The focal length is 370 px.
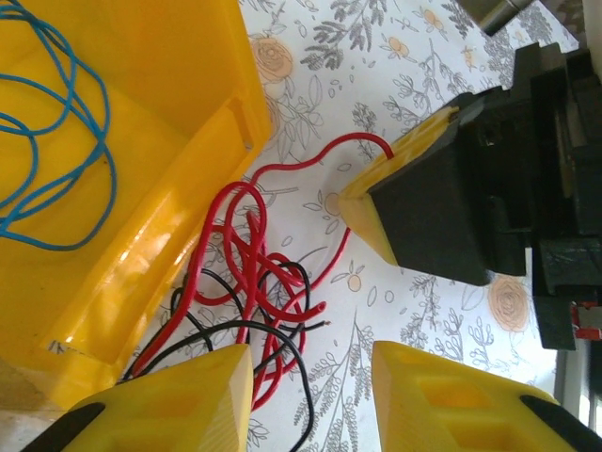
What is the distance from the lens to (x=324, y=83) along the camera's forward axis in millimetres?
215

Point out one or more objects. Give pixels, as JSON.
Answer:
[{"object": "thin blue cable", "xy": [36, 153]}]

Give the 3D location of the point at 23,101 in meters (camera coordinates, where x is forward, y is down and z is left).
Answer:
(0.138, -0.048, 0.107)

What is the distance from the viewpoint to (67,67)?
14.8 centimetres

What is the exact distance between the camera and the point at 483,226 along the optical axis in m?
0.13

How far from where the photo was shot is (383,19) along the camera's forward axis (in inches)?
10.11

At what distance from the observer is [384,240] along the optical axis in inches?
5.74

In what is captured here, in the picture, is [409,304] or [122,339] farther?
[409,304]

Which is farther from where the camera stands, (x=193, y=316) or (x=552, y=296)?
(x=193, y=316)

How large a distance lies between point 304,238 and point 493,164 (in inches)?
3.66

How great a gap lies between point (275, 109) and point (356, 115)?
0.05 meters

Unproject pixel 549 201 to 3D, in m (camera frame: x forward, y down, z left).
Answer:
(0.101, -0.007, -0.068)

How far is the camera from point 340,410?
166mm

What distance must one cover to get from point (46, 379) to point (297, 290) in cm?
10.1

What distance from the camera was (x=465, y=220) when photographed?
12.3 cm

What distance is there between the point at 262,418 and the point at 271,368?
2.0cm

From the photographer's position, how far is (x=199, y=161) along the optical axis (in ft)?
0.40

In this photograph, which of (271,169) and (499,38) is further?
(499,38)
